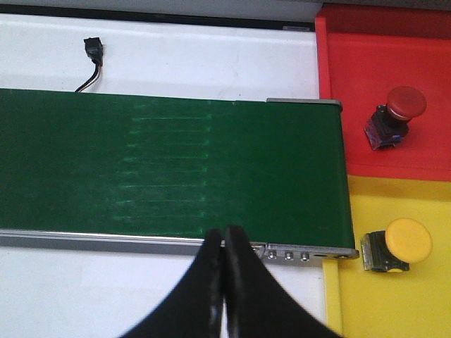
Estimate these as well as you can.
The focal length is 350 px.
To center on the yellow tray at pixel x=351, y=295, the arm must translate right.
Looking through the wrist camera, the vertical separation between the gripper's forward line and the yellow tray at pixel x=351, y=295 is 7 in down.
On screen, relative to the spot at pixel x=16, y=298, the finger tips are higher.
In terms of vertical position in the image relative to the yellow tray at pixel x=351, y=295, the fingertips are further up.
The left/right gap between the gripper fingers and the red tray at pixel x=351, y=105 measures 6 in to the right.
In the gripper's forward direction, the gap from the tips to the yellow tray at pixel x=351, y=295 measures 7 in.
